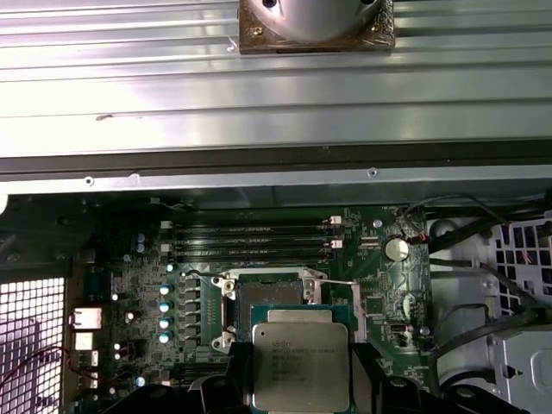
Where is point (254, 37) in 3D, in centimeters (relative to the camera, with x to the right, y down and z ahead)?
(-2.2, -17.8, 34.6)

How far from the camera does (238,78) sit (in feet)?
1.145

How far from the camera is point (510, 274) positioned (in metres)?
0.287

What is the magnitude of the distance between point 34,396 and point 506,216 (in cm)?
39.6

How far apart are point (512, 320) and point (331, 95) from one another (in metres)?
0.246

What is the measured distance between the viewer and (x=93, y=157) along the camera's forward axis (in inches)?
6.57

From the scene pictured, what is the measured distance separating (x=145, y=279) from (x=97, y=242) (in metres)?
0.054

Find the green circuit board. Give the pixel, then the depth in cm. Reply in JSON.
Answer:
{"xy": [383, 297], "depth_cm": 30.0}

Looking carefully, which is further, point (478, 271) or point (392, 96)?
point (392, 96)

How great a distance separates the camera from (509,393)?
0.698ft

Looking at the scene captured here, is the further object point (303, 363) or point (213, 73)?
point (213, 73)

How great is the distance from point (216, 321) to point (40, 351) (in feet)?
0.432

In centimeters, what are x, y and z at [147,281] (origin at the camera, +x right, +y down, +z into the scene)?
(-11.6, 6.3, 30.8)

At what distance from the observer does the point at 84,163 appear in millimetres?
166

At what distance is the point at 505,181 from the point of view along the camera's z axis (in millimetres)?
165

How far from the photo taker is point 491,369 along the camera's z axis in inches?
11.84

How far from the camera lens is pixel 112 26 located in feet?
1.190

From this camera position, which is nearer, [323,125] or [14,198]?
[14,198]
